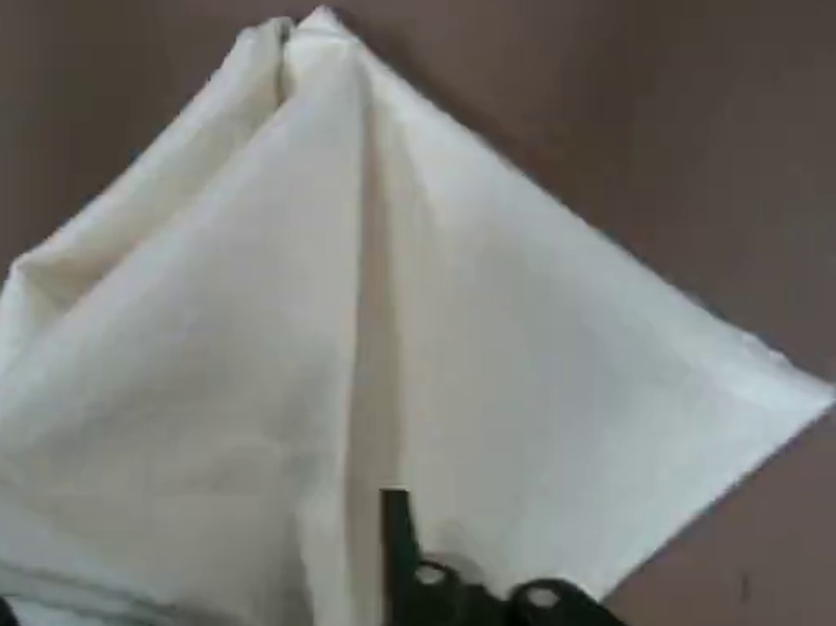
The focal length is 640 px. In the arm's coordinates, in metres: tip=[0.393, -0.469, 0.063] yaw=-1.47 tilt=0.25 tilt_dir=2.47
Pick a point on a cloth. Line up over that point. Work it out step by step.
Cloth: pixel (319, 305)
Spot straight below the gripper: (308, 522)
Offset right in the picture ≈ -0.003 m
Offset up in the picture ≈ 0.046 m
Picture right, in the arm's axes = (cos(yaw), sin(yaw)) = (cos(-1.47), sin(-1.47)) = (0.101, -0.995)
Picture up, in the arm's axes = (-sin(yaw), cos(yaw)) = (0.995, 0.101)
Move = offset right · picture right + offset up · picture up = -0.003 · (0.101, -0.995) + 0.046 · (0.995, 0.101) = (0.045, 0.008) m
Goal = tip + move = (0.393, -0.469) + (0.045, 0.008) = (0.438, -0.461) m
Distance to move = √(0.045² + 0.008²) = 0.046 m
Lined up to begin with (within 0.02 m)? 0.046 ≥ 0.02, so no
